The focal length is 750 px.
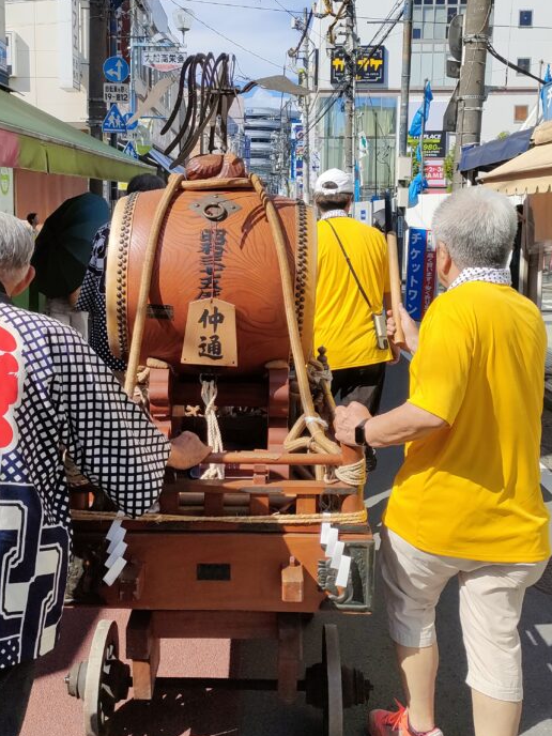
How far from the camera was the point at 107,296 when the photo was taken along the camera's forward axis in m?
2.76

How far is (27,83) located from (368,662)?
20594mm

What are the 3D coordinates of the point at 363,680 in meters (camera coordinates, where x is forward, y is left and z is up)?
(2.85, -0.31, -1.12)

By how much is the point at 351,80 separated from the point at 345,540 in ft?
69.6

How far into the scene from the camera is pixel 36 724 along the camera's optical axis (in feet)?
9.57

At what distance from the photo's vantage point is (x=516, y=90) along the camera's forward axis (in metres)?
50.1

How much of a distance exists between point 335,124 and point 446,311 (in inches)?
2246

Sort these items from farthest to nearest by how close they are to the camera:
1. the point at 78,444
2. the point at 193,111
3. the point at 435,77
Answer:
1. the point at 435,77
2. the point at 193,111
3. the point at 78,444

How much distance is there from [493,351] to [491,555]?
62 centimetres

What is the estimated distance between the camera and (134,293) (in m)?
2.71

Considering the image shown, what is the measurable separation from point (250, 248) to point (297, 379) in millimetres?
513

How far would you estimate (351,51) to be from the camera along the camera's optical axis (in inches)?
815

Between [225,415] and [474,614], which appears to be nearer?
[474,614]

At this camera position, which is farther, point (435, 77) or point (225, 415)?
point (435, 77)

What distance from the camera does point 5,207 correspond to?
34.5 ft

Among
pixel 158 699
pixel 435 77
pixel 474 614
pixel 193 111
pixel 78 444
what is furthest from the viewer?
pixel 435 77

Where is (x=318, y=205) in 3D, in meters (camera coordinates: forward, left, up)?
(4.07, -0.23, 0.89)

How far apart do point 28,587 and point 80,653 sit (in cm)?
170

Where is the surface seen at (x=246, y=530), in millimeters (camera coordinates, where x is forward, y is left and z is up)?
(2442, 97, -510)

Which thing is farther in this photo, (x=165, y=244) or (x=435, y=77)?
(x=435, y=77)

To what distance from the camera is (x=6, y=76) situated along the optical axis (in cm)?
1160

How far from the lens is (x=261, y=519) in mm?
2421

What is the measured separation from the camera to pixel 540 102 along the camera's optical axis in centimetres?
1061
